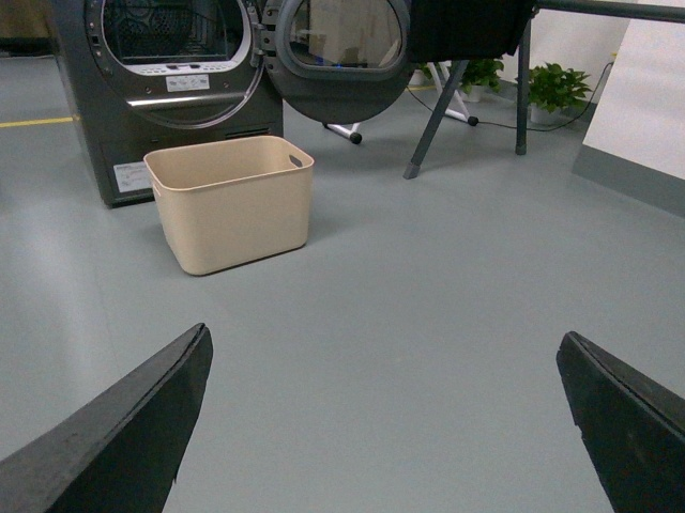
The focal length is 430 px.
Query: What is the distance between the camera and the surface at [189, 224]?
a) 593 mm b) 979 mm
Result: b)
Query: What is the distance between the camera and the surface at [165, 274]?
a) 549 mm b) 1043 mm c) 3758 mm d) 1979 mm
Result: b)
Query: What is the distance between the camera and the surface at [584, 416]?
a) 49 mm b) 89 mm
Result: b)
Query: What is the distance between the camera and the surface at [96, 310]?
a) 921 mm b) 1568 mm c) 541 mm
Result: a)
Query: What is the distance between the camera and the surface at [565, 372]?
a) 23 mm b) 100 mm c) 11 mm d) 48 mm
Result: b)
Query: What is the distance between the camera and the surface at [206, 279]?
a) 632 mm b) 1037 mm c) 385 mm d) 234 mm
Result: b)
